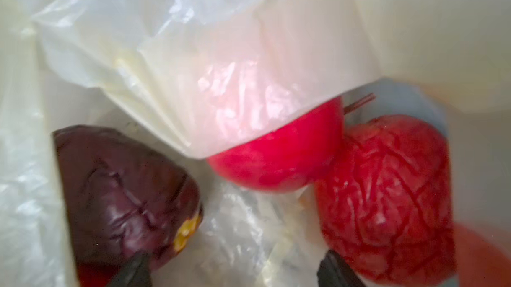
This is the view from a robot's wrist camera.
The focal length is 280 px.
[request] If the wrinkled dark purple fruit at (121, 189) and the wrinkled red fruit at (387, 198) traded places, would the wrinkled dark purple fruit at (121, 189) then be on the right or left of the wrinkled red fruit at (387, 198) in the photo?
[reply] right
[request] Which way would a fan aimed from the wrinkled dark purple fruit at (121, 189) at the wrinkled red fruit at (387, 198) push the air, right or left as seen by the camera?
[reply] right
